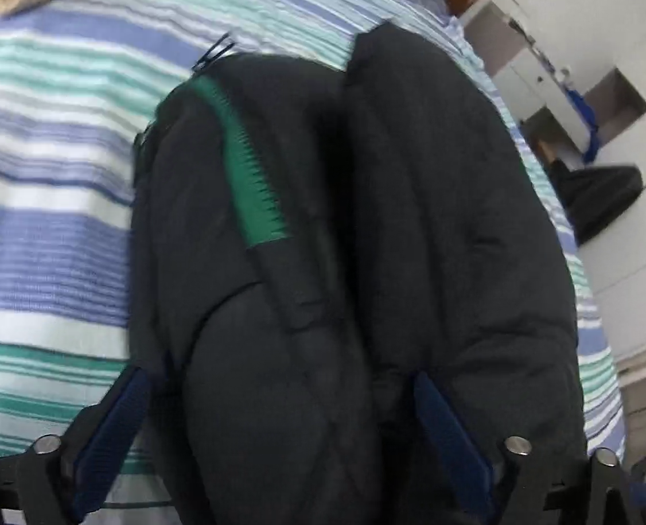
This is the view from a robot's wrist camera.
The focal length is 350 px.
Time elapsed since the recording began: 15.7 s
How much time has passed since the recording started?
15.7 seconds

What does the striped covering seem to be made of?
Fabric

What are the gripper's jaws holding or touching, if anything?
Apparently the dark padded fabric item

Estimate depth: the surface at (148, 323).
12.1 cm.

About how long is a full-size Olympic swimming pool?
50 metres

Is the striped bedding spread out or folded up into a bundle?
It is spread out flat across the bed.

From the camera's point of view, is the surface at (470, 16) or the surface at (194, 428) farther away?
The surface at (470, 16).

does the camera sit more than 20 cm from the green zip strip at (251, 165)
Nope.

